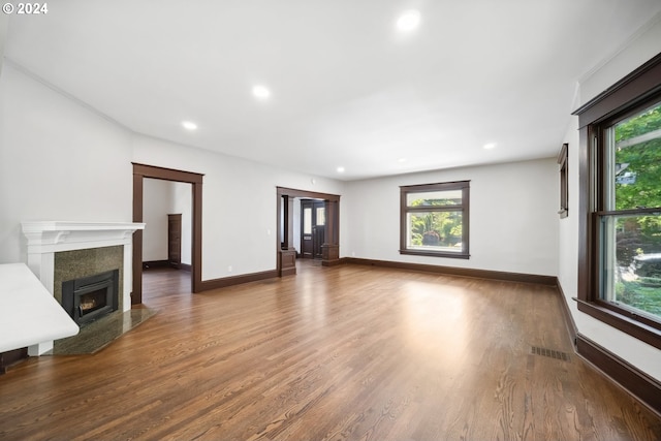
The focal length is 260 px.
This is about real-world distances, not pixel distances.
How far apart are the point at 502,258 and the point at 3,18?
7.65 metres

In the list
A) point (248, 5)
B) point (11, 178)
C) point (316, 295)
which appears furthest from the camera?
point (316, 295)

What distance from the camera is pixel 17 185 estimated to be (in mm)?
2482

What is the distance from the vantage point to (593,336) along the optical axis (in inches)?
93.8

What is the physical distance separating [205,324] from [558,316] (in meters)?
4.80

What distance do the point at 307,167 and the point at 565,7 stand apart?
5221 millimetres

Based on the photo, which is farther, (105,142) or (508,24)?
(105,142)

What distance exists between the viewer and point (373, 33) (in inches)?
74.3

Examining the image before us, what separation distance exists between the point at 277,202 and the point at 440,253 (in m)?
4.40

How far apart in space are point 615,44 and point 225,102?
359 centimetres

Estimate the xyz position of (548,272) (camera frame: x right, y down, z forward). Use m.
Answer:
(4.57, 1.08, 5.41)

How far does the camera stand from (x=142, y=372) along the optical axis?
2219 mm

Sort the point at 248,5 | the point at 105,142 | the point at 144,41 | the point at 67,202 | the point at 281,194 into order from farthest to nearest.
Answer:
the point at 281,194, the point at 105,142, the point at 67,202, the point at 144,41, the point at 248,5

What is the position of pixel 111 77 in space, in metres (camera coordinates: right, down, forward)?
(-2.16, -1.40, 2.55)

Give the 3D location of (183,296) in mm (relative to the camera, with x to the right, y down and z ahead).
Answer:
(-2589, 1345, 4551)

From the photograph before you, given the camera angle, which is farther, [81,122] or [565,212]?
[565,212]

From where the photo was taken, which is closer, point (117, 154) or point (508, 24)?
point (508, 24)

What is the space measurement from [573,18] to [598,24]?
237 millimetres

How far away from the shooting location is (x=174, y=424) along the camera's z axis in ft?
5.33

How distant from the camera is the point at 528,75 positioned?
2453 millimetres

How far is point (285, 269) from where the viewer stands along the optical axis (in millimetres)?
6512

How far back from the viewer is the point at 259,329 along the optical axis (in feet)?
10.3

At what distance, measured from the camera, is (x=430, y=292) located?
4906mm
